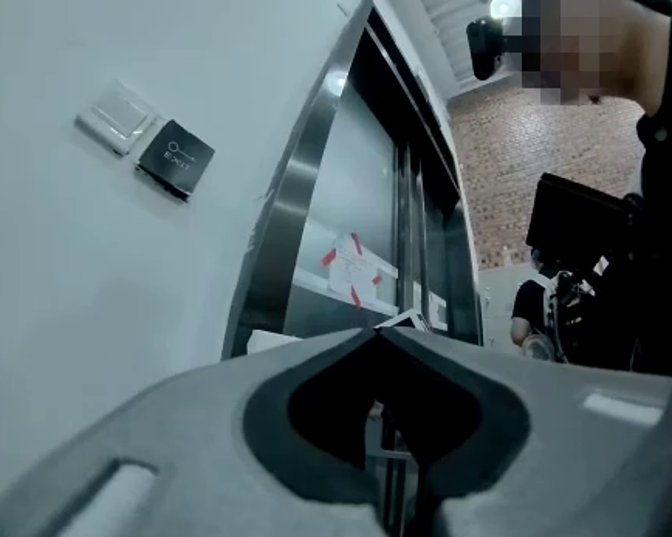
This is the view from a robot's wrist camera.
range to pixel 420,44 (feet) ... 8.6
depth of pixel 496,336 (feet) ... 5.6
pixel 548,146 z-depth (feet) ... 6.5
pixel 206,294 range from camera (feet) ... 1.1
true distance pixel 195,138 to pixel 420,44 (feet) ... 14.8
